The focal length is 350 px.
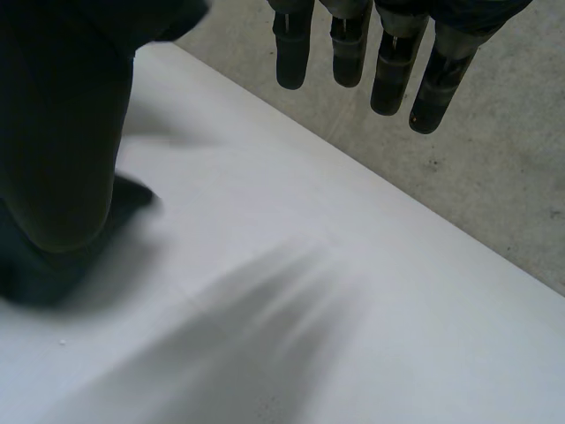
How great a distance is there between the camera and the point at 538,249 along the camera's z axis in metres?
0.584

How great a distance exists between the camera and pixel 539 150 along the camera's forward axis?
553 mm

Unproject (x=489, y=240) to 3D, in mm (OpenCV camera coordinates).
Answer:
(378, 57, 621)

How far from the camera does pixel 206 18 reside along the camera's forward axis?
83.9cm

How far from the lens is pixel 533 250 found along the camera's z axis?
58.8 centimetres

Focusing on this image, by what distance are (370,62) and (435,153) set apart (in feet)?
0.694

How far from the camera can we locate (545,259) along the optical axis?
0.582 metres

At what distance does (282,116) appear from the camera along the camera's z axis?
735mm

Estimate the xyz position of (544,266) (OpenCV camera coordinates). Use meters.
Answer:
(0.450, 0.097, 0.585)

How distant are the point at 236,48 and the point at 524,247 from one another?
0.721 meters

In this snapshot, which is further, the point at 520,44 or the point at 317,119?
the point at 317,119

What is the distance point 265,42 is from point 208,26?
6.88 inches

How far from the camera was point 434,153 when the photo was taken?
637 millimetres

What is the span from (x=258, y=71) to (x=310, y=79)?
136 mm

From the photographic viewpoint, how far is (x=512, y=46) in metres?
0.542

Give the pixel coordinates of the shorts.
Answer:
(35, 275)
